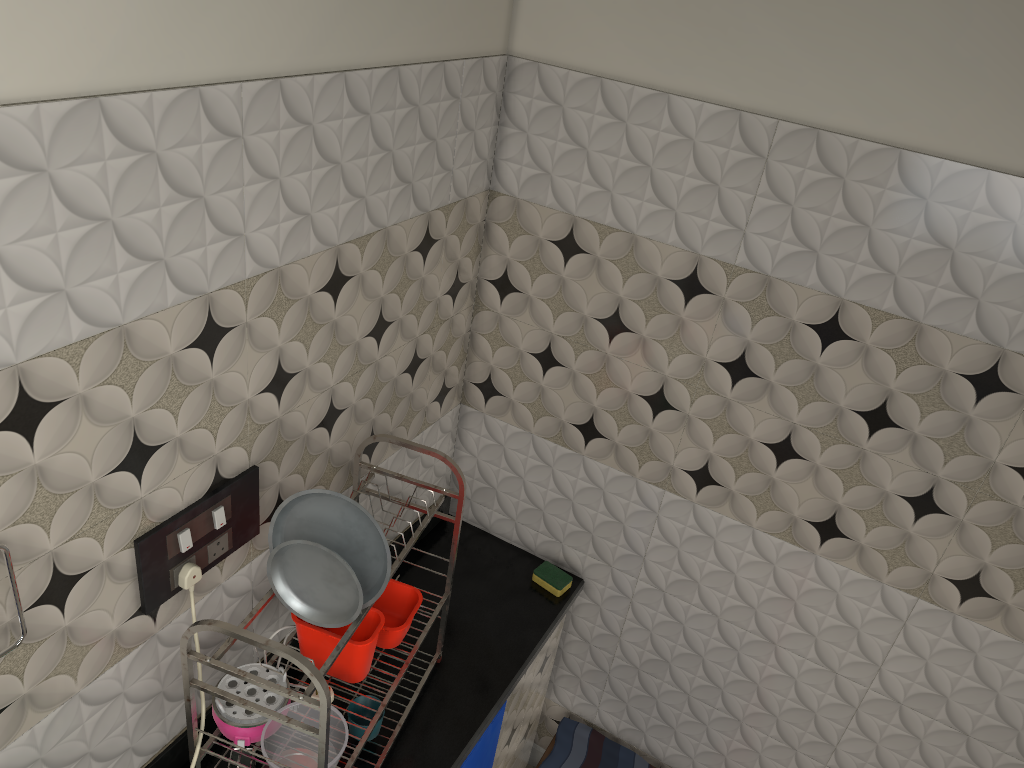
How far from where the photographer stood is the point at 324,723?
1.181m

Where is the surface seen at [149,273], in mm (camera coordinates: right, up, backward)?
(-497, 152, -1088)

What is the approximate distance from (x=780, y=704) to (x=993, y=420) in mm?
942

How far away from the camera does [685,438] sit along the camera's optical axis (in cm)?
188.3

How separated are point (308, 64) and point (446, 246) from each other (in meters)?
0.622

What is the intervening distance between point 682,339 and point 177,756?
1.350 metres

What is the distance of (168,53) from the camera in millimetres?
1002

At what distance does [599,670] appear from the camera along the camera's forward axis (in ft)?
7.589

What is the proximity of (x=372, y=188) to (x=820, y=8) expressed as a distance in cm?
87.2

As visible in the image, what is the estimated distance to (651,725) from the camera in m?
2.297

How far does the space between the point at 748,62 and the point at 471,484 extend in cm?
130.8

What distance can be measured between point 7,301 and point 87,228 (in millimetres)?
128

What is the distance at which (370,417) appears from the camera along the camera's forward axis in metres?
1.767

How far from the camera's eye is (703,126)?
5.223ft

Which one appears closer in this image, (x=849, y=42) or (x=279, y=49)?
(x=279, y=49)

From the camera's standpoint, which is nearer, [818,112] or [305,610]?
[305,610]

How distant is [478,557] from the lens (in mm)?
2219

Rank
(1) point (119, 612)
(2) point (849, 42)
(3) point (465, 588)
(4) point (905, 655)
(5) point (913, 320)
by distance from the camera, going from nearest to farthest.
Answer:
(1) point (119, 612) → (2) point (849, 42) → (5) point (913, 320) → (4) point (905, 655) → (3) point (465, 588)

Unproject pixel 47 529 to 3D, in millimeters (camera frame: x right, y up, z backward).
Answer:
(-639, -200, -1090)

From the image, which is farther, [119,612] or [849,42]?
[849,42]

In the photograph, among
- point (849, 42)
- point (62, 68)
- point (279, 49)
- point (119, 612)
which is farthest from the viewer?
point (849, 42)

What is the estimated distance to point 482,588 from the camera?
2119 mm

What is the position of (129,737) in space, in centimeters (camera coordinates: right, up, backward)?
(-68.2, -63.1, -141.5)
